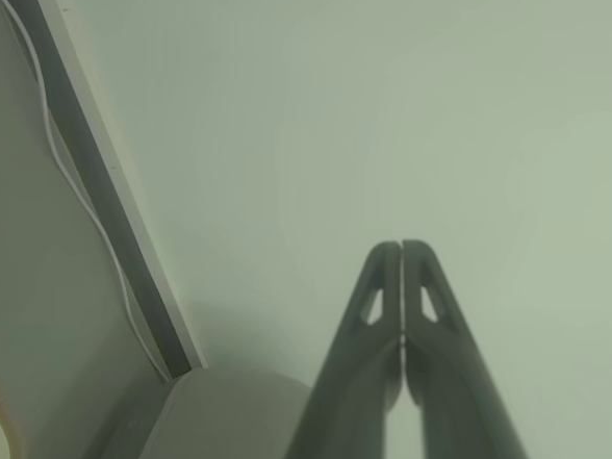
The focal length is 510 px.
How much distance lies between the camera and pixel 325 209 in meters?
0.773

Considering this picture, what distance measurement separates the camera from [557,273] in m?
0.731

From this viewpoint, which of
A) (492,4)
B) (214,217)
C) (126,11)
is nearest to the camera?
(492,4)

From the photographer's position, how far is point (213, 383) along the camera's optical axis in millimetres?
823

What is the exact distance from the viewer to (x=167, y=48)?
694 mm

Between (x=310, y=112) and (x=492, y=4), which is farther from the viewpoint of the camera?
(x=310, y=112)

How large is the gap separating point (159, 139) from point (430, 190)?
15.45 inches

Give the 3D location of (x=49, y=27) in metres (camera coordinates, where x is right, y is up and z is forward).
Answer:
(-0.320, 0.257, 0.702)

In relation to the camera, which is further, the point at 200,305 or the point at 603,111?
the point at 200,305

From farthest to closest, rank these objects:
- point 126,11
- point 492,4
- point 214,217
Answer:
point 214,217 > point 126,11 > point 492,4

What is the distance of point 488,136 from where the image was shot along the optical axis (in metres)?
0.649

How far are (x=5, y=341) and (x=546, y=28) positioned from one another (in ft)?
2.482

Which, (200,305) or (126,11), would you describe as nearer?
(126,11)

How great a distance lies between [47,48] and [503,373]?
85.6 cm

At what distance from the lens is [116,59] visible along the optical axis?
2.366 ft

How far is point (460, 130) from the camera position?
0.654 m

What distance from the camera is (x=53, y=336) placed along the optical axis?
76.5cm

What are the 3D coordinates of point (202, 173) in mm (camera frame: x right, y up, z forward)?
(-146, 83, 788)

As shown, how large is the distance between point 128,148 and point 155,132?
5.4 centimetres

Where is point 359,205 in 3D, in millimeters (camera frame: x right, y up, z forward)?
(81, 36, 754)

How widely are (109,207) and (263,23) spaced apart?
0.388 m

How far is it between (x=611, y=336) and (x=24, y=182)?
895 mm

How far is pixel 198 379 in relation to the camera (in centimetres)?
83.8
